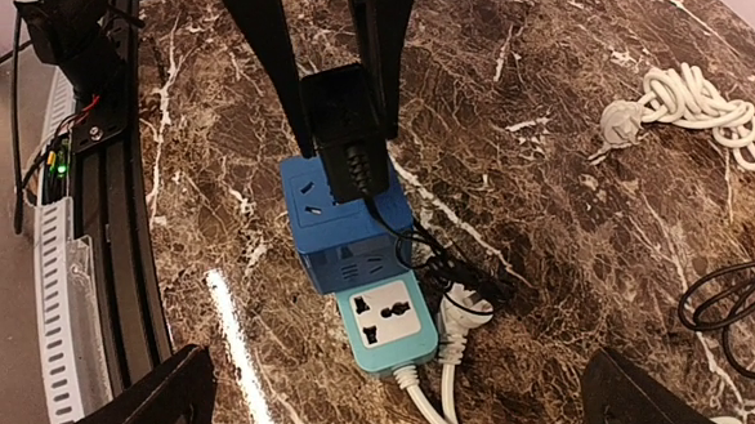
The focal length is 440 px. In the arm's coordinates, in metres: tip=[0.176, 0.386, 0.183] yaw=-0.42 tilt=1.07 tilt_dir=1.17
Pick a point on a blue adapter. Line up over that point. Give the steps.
Blue adapter: pixel (344, 230)
Going straight down, the gripper lands at: (412, 412)
Gap right in the image ~ -0.030 m
Gap up in the image ~ 0.080 m
Image right, in the arm's axes = (cos(yaw), sin(yaw)) = (cos(-0.42), sin(-0.42)) = (0.913, -0.408)
Image up, in the arm's axes = (-sin(yaw), cos(yaw)) = (0.408, 0.913)
Move = gap right * image right + gap up * image up = -0.030 * (0.913, -0.408) + 0.080 * (0.408, 0.913) = (0.005, 0.085) m
Target = tip + move = (0.176, 0.386) + (0.005, 0.085) = (0.181, 0.471) m
Length of the move = sqrt(0.005**2 + 0.085**2) = 0.085 m
Lined up to begin with (within 0.02 m)? 0.085 >= 0.02, so no
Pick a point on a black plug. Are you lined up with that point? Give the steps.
Black plug: pixel (347, 147)
Going straight down, the gripper lands at: (412, 412)
Gap right in the image ~ -0.021 m
Gap up in the image ~ 0.083 m
Image right, in the arm's axes = (cos(yaw), sin(yaw)) = (cos(-0.42), sin(-0.42)) = (0.913, -0.408)
Image up, in the arm's axes = (-sin(yaw), cos(yaw)) = (0.408, 0.913)
Move = gap right * image right + gap up * image up = -0.021 * (0.913, -0.408) + 0.083 * (0.408, 0.913) = (0.015, 0.084) m
Target = tip + move = (0.176, 0.386) + (0.015, 0.084) = (0.191, 0.470) m
Length of the move = sqrt(0.015**2 + 0.084**2) = 0.085 m
Lined up (within 0.02 m)? 0.085 >= 0.02, so no
